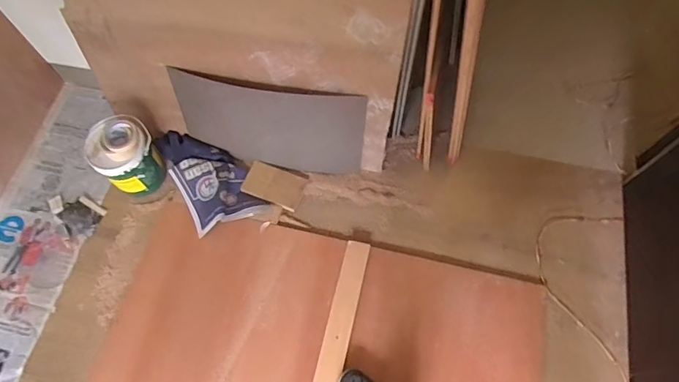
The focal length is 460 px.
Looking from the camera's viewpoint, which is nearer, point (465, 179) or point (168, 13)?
point (168, 13)

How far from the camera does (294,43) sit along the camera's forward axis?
1.154 metres

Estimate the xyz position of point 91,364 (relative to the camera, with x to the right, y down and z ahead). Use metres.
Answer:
(-0.694, 0.483, 1.275)

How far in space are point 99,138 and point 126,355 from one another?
2.017 ft

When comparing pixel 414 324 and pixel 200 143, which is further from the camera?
pixel 200 143

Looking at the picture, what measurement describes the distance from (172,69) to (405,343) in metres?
1.020

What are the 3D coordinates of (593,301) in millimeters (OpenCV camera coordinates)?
(742, 321, 1333)

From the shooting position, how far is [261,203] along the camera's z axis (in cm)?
144.4

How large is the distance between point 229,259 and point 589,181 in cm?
116.7

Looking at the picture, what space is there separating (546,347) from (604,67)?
96.8 centimetres

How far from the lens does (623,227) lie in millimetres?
1407

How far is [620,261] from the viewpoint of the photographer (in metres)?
1.371

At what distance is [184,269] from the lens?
1371 millimetres

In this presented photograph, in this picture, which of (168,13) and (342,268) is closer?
(168,13)

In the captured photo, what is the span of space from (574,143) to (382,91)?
791 millimetres

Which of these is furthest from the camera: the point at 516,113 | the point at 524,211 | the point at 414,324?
the point at 516,113

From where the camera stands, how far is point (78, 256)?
140.2 centimetres

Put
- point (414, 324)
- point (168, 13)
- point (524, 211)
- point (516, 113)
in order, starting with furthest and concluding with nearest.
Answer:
1. point (516, 113)
2. point (524, 211)
3. point (414, 324)
4. point (168, 13)

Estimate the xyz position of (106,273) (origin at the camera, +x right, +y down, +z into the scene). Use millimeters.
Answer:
(-704, 249, 1380)

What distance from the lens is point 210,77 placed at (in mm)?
1283

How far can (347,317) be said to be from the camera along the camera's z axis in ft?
4.290

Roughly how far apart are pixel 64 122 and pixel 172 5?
2.341 ft

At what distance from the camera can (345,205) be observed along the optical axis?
1467mm
